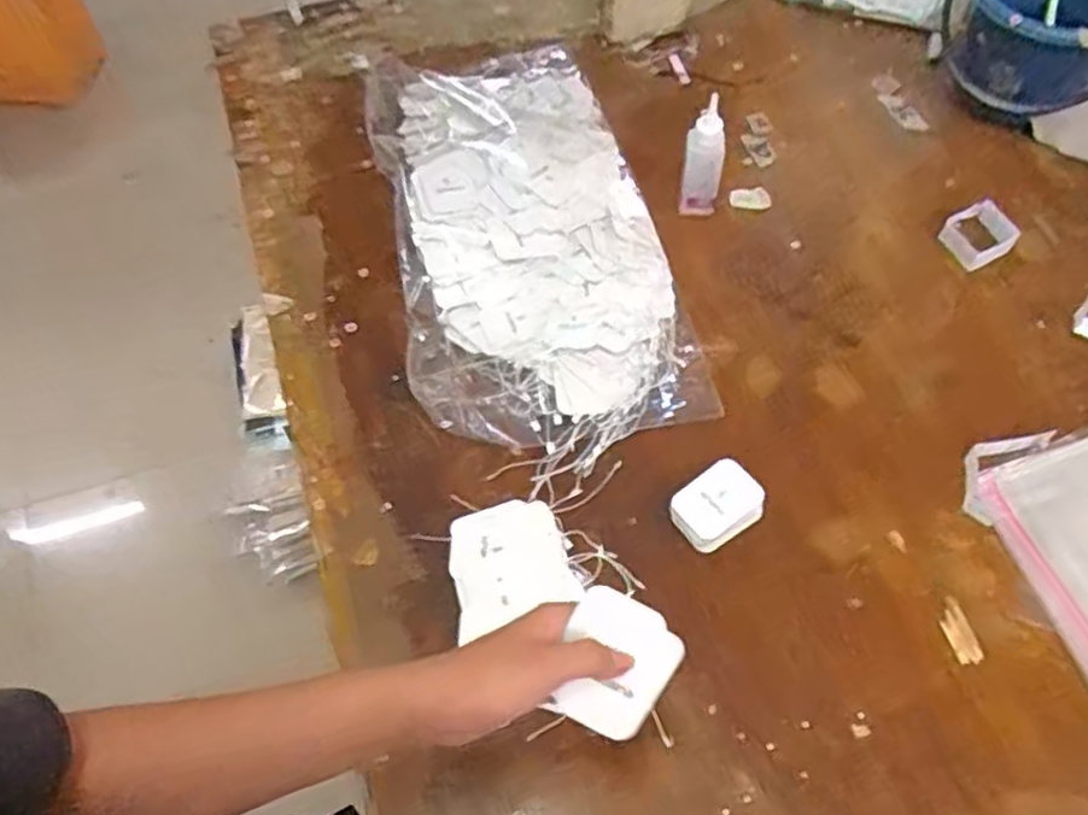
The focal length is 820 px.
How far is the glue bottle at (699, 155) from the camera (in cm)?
81.7
